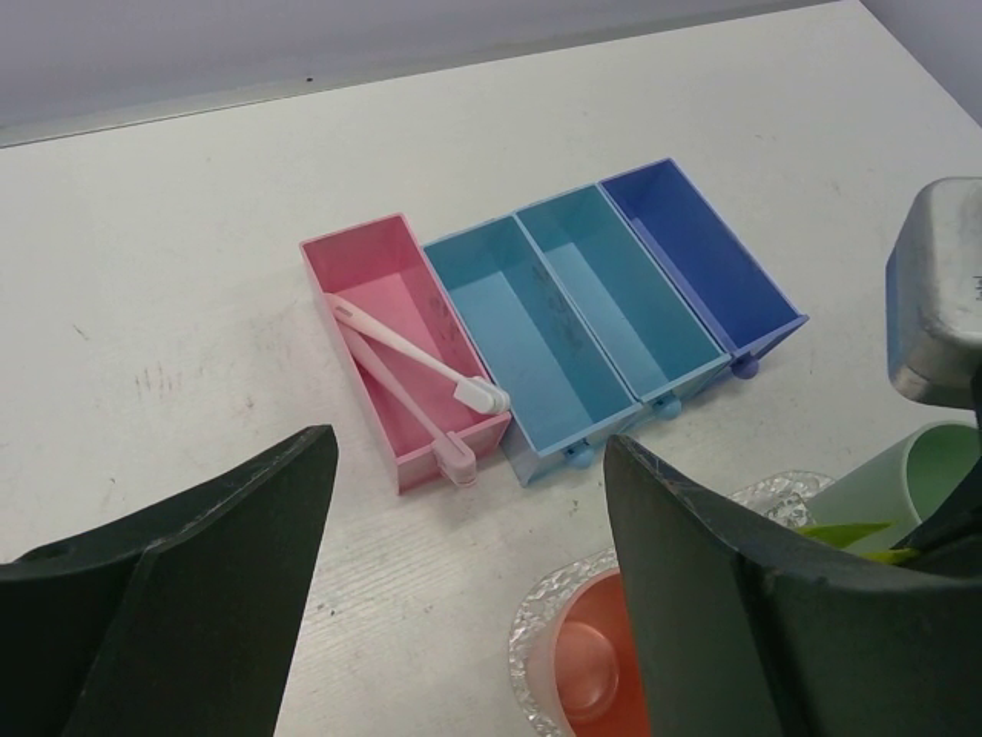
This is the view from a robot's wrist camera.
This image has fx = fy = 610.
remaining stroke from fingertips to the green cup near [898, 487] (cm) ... 7.5
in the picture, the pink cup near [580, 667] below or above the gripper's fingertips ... below
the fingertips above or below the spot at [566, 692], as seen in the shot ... above
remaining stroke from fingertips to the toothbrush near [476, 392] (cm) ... 13.4
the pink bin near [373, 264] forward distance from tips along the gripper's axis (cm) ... 26.8
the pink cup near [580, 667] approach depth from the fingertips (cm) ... 1.5
